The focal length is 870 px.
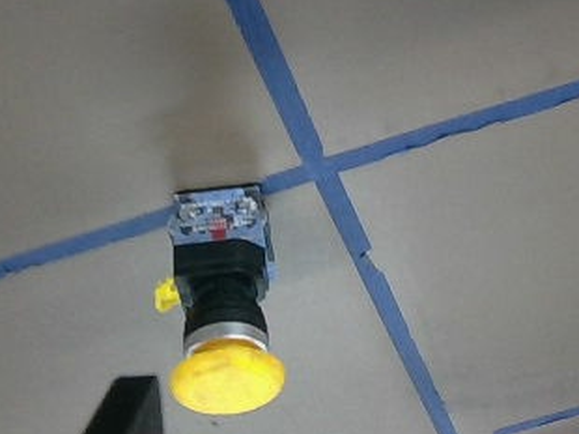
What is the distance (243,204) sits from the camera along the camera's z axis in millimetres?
336

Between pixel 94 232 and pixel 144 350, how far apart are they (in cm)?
8.1

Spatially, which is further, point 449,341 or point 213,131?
point 449,341

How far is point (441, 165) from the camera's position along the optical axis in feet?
1.115

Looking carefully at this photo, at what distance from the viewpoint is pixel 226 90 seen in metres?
0.305

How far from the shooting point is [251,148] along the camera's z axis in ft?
1.070

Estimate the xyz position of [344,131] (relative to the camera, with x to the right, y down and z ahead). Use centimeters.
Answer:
(2.1, -3.2, 32.3)

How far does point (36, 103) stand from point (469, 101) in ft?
0.501

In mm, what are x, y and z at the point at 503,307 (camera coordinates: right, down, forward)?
(102, 43, 413)

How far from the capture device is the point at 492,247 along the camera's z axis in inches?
14.93

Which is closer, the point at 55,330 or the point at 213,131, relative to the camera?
the point at 213,131

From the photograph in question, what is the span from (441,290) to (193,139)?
14.5cm

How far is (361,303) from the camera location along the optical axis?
401 mm

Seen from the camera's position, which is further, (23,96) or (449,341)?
(449,341)

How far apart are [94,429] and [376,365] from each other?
0.323 m

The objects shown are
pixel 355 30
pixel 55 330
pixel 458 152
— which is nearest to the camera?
pixel 355 30

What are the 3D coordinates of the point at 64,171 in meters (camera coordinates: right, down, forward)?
(-0.082, -0.017, 0.327)

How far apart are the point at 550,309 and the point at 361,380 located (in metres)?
0.102

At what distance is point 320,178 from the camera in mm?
340

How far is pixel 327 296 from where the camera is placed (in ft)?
1.292

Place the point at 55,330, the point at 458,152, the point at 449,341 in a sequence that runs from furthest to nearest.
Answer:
the point at 449,341
the point at 55,330
the point at 458,152

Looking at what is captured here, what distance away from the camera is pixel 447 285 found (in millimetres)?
396

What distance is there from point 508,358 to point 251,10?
249mm
